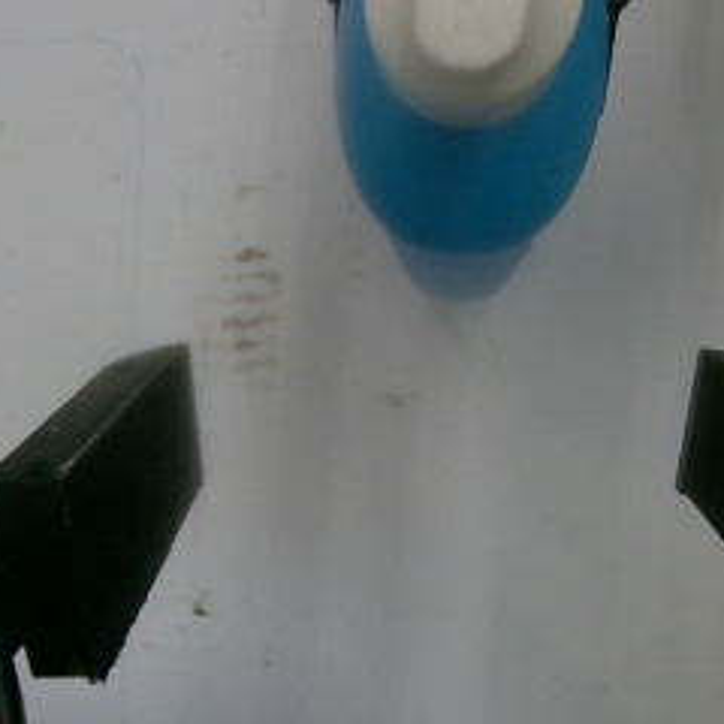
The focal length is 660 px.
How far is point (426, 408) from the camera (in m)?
0.32
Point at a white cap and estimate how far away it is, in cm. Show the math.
Pixel: (469, 52)
Edge pixels: (381, 63), (559, 63)
Span in the image = 559 − 381 = 178 px
Actual span ≈ 2.6 cm
Depth = focal length × actual span / span in the image = 660 × 2.6 / 178 = 9.6 cm
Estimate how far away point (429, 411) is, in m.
0.32
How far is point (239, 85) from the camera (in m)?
0.34
